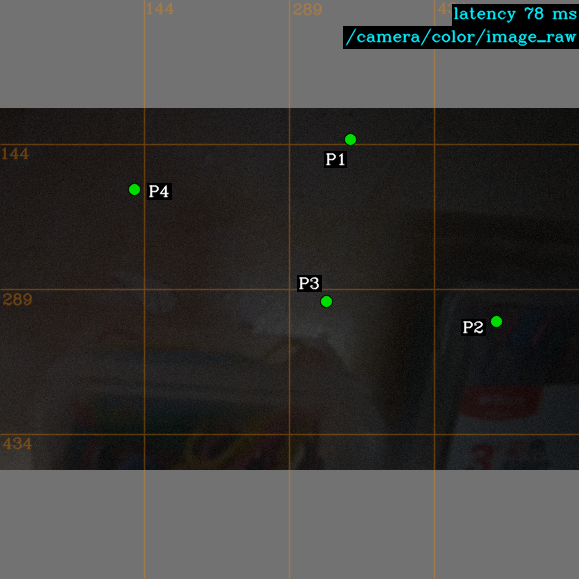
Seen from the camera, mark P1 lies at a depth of 11 centimetres.
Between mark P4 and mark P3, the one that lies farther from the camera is mark P3.
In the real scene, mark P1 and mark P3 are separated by 4 centimetres, point to point.
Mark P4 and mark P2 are 9 centimetres apart.
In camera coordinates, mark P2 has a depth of 12 centimetres.
